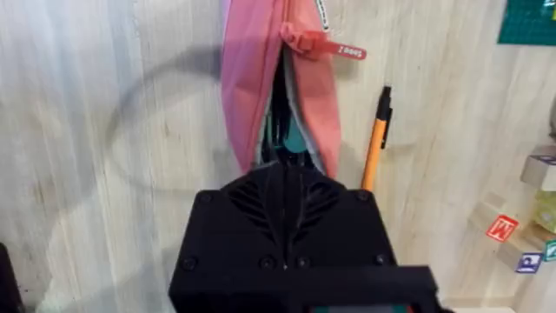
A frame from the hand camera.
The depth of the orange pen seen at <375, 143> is 325 millimetres.
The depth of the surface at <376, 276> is 101 millimetres.
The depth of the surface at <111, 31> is 273 millimetres.
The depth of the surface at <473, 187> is 365 millimetres.
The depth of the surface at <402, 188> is 355 millimetres.
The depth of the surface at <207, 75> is 293 millimetres.
